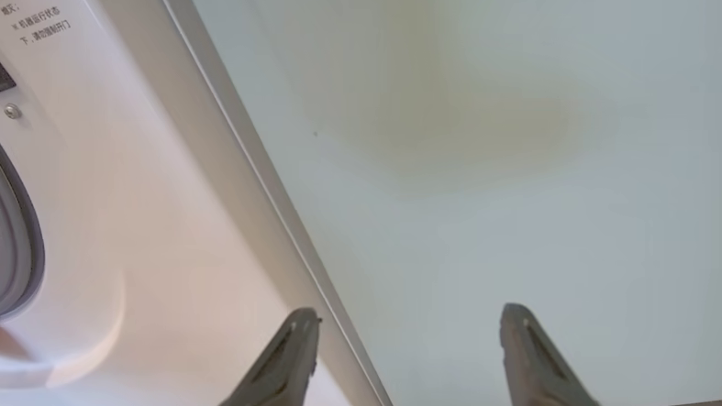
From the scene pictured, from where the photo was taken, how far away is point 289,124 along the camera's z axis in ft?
0.799

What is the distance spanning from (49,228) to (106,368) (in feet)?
0.476

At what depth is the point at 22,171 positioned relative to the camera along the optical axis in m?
0.303

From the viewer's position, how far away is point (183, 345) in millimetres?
365

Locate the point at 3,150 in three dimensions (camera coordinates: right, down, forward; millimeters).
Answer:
(-224, -32, 300)

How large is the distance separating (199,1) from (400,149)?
0.116 metres

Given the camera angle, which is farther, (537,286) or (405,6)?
(537,286)

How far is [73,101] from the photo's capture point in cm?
24.6

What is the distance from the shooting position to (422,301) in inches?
12.24

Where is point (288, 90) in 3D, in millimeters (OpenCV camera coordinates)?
(-35, -55, 232)

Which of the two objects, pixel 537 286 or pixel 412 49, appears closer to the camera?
pixel 412 49

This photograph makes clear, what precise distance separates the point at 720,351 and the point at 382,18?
1.173 feet

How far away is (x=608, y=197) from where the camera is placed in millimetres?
248

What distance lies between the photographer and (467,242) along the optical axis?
0.276m

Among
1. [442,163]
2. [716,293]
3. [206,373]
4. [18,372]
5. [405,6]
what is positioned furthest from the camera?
[18,372]

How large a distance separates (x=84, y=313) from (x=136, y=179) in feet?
0.611

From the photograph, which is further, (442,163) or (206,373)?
(206,373)

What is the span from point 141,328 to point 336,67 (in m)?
0.264

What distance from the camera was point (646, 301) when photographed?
0.959ft

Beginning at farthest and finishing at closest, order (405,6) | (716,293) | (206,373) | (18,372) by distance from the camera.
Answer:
(18,372) → (206,373) → (716,293) → (405,6)

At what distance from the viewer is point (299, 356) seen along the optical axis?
3.34 inches

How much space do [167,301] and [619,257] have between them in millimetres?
315

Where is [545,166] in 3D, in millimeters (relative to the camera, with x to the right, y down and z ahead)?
(102, -20, 240)
